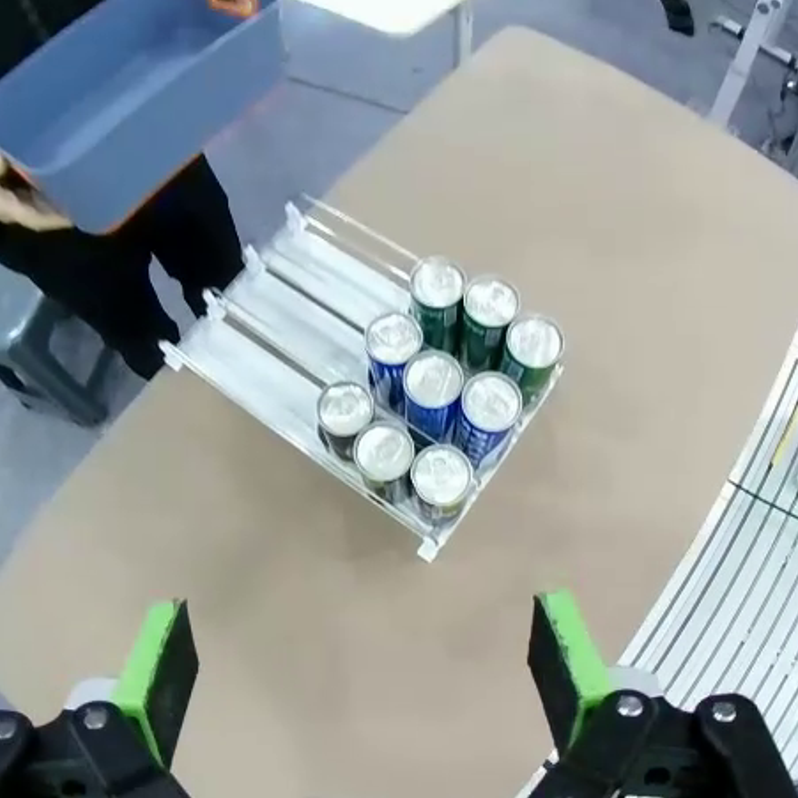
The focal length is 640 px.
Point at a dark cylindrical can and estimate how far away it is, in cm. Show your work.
Position in the image: (434, 374)
Edges: (406, 397), (459, 397)
Size in the image = 459 − 406 = 53 px
True size ≈ 4.5 cm
Distance = focal length × true size / size in the image = 640 × 4.5 / 53 = 54.3 cm
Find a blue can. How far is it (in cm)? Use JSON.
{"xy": [393, 338], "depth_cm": 55.6}
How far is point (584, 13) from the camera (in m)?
2.125
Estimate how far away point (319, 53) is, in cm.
212.0
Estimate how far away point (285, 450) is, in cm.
67.9
